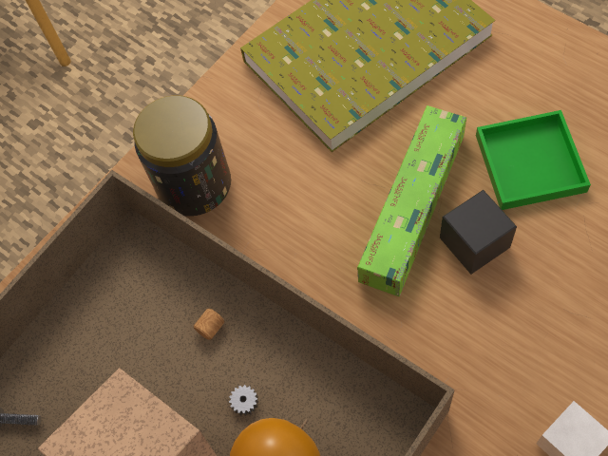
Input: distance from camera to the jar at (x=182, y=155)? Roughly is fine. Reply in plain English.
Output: It's roughly 819 mm from the lens.
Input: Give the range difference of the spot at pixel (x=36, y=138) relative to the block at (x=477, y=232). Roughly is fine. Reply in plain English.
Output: 1223 mm, approximately.
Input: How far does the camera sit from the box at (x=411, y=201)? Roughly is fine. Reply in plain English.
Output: Approximately 864 mm.
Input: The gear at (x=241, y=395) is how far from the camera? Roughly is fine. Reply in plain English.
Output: It's 816 mm away.
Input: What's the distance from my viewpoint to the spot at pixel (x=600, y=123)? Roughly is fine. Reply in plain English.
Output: Somewhere near 932 mm.
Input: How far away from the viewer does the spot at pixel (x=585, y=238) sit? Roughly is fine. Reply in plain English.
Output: Depth: 873 mm.
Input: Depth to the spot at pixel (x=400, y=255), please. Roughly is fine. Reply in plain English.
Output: 839 mm, roughly.
